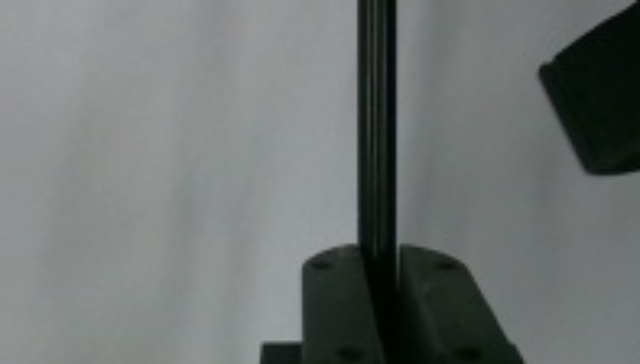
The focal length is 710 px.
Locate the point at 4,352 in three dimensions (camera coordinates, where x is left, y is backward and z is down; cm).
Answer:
(7.1, -15.5, 3.8)

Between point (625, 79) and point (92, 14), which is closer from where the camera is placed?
point (625, 79)

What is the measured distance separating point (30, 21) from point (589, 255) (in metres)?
0.139

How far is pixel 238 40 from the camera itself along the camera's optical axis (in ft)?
0.545

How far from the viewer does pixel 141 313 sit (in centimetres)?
15.7

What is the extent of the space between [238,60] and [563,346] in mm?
100

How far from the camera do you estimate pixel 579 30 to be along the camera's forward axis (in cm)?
17.0

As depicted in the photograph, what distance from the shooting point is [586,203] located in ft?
0.541

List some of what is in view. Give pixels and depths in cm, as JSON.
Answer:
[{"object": "thin black rod", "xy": [378, 112], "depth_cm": 9.8}]

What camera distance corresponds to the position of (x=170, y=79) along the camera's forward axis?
0.164 meters

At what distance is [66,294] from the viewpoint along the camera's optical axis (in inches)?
6.18

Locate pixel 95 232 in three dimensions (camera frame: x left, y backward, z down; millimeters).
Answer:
(51, -159, 12)

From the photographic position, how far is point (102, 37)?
0.165m

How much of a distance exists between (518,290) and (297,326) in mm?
52

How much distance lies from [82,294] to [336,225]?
0.059 metres

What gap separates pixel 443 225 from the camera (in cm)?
16.3

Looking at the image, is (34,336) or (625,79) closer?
(625,79)
